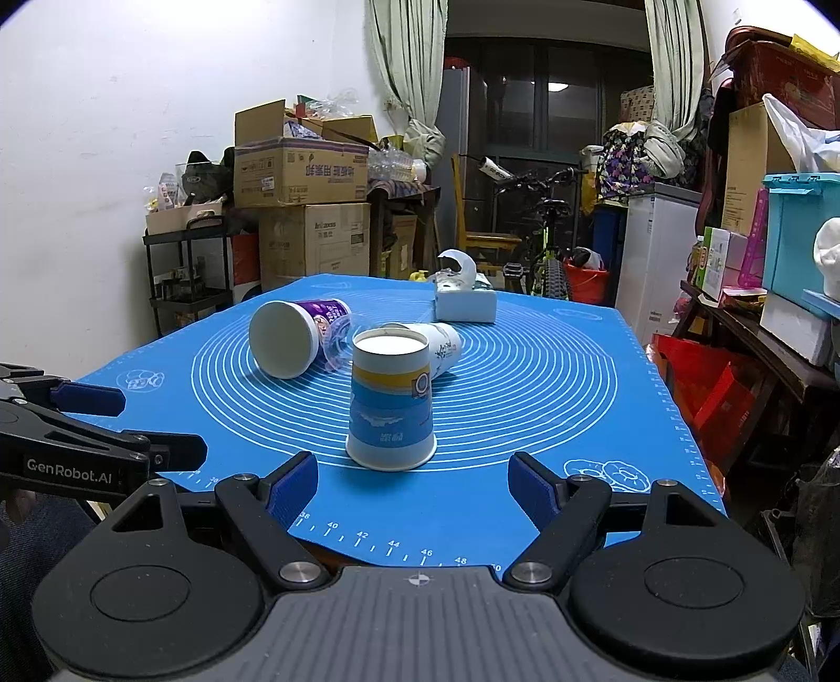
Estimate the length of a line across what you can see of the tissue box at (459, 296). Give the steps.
Real span: about 9.1 cm
Endpoints: (435, 296), (496, 298)
Apparent span = sqrt((496 - 435)^2 + (298 - 296)^2) = 61 px
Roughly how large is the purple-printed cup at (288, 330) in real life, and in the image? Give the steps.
Real span: about 9.3 cm
Endpoints: (259, 366), (314, 300)
Apparent span = sqrt((314 - 259)^2 + (366 - 300)^2) = 86 px
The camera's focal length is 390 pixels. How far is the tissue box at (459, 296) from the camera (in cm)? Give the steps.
Distance from the camera = focal length * real span / apparent span = 390 * 9.1 / 61 = 58.2 cm
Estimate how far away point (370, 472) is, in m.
0.268
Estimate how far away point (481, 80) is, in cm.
246.2
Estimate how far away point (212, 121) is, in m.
1.282
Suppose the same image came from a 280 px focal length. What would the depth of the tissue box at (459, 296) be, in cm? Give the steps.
Distance from the camera = focal length * real span / apparent span = 280 * 9.1 / 61 = 41.8 cm
